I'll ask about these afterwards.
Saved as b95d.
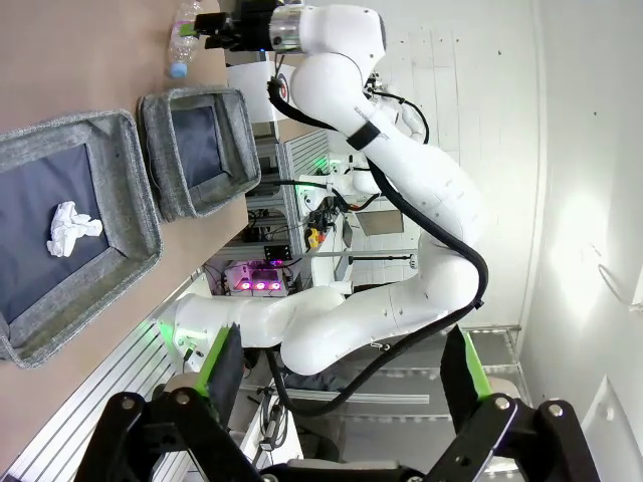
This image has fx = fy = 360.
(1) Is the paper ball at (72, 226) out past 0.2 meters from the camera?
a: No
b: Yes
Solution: b
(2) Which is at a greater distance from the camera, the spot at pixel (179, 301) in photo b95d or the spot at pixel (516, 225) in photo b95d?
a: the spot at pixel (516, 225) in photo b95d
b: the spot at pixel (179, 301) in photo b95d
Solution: a
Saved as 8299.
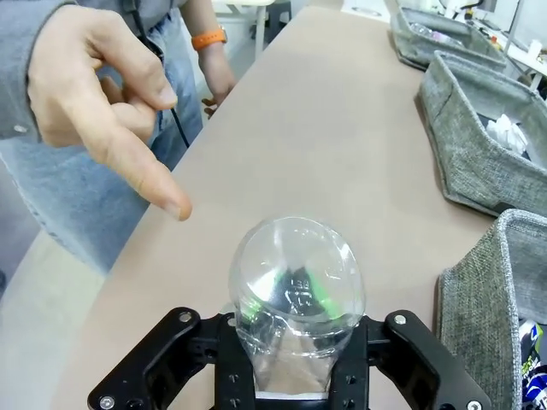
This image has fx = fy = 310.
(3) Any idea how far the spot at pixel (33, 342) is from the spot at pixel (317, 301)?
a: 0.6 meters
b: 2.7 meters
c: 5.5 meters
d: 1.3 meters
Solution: d
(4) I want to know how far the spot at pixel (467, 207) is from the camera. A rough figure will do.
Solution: 0.3 meters.
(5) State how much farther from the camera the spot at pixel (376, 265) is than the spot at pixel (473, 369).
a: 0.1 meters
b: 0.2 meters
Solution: a
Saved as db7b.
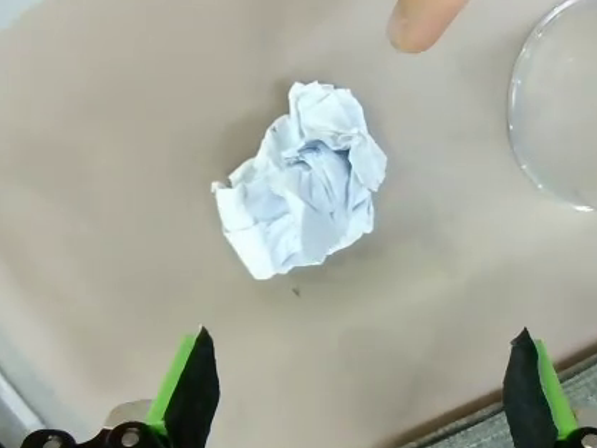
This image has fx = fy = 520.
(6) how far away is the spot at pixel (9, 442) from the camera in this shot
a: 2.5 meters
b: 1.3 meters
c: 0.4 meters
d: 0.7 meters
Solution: b
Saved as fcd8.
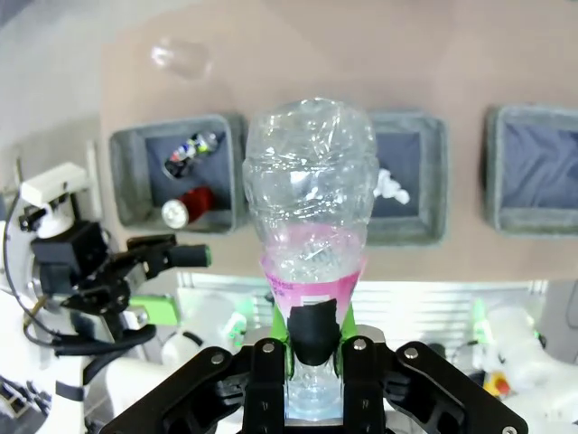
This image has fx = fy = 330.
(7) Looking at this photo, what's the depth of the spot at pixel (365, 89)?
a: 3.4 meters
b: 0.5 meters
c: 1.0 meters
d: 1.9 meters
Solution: b
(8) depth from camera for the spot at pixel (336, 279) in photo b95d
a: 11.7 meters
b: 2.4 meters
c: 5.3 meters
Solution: b
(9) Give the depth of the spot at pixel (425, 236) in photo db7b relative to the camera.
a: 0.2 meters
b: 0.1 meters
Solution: a
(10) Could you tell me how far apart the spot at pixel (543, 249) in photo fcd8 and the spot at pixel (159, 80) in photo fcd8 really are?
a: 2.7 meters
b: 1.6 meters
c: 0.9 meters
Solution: c
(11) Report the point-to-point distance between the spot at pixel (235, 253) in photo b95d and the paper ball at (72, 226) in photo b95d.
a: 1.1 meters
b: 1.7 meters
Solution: b
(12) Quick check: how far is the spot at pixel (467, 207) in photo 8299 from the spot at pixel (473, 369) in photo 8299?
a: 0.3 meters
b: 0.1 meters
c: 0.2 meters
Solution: c
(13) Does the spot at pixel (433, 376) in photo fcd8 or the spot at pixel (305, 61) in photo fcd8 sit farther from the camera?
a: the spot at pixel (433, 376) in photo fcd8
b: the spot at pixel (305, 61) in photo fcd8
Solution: b
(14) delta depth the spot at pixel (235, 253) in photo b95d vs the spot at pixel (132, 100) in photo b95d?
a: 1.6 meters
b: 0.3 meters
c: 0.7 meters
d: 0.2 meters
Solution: a
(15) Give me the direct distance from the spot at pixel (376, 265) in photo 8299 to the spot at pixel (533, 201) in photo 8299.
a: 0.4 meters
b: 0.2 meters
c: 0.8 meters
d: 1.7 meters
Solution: b
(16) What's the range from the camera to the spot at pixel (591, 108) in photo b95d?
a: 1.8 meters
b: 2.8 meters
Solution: a
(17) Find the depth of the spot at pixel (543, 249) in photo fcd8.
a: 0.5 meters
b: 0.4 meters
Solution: a
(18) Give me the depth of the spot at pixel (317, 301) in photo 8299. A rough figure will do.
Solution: 0.1 meters.
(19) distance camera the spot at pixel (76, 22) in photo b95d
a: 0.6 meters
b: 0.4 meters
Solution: b
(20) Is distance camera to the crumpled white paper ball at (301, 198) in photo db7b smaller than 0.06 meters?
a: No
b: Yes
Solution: a
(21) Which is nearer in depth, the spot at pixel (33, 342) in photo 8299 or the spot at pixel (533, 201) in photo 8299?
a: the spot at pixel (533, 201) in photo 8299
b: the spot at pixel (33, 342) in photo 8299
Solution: a
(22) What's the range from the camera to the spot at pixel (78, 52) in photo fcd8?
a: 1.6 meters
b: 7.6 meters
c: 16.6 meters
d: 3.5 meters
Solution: a
